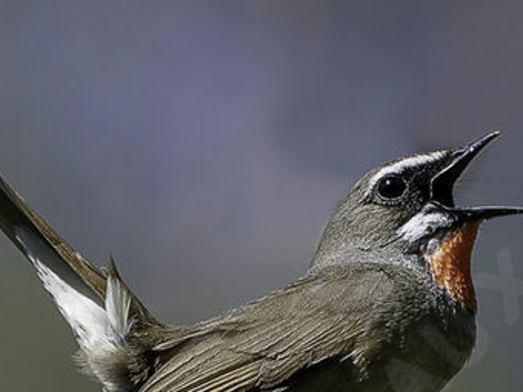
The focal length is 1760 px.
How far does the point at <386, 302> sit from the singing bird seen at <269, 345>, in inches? Roughly 0.8in.
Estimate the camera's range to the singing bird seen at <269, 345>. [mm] Roughly 303mm.
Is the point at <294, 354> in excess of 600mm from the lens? No.
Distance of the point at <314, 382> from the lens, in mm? Roughly 297mm.
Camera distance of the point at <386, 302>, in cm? Roughly 30.3cm.
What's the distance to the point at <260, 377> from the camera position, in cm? Roughly 29.8cm.
